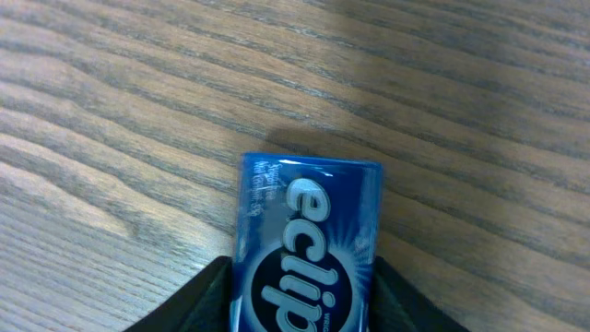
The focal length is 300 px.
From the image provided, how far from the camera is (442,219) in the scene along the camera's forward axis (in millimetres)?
96

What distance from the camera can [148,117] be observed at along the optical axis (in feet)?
0.355

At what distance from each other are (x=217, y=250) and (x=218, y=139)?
39mm

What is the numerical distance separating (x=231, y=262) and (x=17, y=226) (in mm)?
90

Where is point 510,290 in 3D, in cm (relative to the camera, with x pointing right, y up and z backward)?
(6.7, -3.9, -9.3)

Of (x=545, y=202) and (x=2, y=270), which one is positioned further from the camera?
(x=2, y=270)

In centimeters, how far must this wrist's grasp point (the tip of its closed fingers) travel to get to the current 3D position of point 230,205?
3.1

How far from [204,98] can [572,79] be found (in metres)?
0.120

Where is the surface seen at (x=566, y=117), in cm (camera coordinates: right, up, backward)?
(8.5, 1.5, -9.3)

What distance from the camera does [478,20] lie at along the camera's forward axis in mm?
97

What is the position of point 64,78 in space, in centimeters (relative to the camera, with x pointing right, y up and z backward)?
(-8.9, 3.3, -11.3)

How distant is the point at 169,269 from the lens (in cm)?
10.5

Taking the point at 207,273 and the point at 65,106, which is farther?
the point at 65,106

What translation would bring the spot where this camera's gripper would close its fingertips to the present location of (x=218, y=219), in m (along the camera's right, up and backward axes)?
(-0.026, 0.015, -0.009)

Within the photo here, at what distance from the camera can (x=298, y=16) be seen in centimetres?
10.4

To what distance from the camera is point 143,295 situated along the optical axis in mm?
106

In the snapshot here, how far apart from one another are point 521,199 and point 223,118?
0.101 m

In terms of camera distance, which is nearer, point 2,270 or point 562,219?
point 562,219

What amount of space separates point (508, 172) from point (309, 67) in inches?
2.87

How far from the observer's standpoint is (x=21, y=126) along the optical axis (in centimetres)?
11.4

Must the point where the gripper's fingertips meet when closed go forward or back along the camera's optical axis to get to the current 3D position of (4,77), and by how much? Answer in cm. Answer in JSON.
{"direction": "forward", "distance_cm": 2.1}

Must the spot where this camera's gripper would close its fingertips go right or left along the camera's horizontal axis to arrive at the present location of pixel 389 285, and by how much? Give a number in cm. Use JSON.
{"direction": "right", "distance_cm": 2.3}

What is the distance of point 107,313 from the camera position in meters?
0.108

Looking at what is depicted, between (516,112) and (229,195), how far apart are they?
98 millimetres

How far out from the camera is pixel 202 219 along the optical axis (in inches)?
4.12
